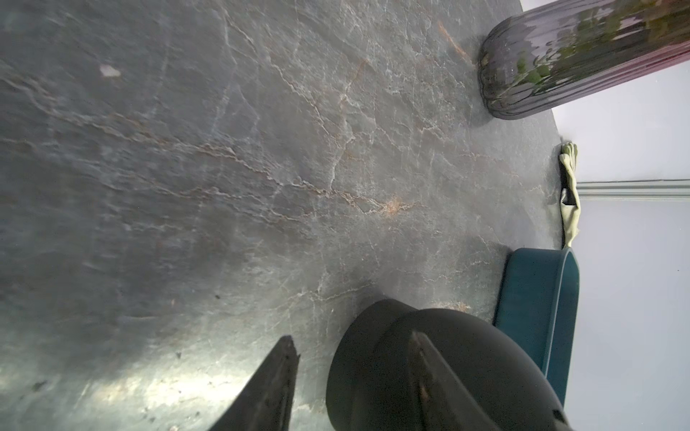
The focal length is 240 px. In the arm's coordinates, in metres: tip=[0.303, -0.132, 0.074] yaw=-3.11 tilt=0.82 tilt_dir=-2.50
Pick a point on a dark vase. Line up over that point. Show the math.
Dark vase: at (571, 48)
Where the gripper would land: (281, 303)
Error right in the image ≈ 0.247 m
Error up in the image ≈ 0.188 m
Image right, in the arm's axes = (cos(yaw), sin(yaw)) = (cos(-3.11), sin(-3.11)) = (-1.000, -0.032)
Image up, in the arm's axes = (-sin(yaw), cos(yaw)) = (0.032, -1.000)
Move = error right × image right + error up × image up = 0.247 × (-1.000, -0.032) + 0.188 × (0.032, -1.000) = (-0.241, -0.196) m
Goal = tip + move = (0.303, -0.132) + (-0.241, -0.196) = (0.062, -0.328) m
Length of the move = √((-0.241)² + (-0.196)²) = 0.311 m
Already lined up (within 0.02 m)? 0.311 ≥ 0.02, so no
